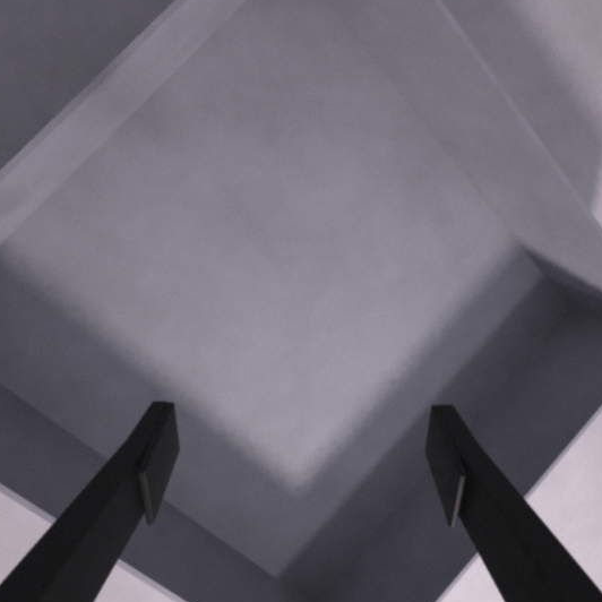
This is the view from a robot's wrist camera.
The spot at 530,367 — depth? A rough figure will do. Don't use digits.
three hundred thirty-two millimetres

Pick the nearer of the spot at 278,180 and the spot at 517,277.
the spot at 278,180

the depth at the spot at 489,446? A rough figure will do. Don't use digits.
three hundred ten millimetres

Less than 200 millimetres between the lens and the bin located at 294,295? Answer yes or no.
no

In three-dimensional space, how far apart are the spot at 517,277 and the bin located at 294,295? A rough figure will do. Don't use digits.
one hundred sixty-two millimetres

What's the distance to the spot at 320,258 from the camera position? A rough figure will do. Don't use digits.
two hundred ninety-two millimetres

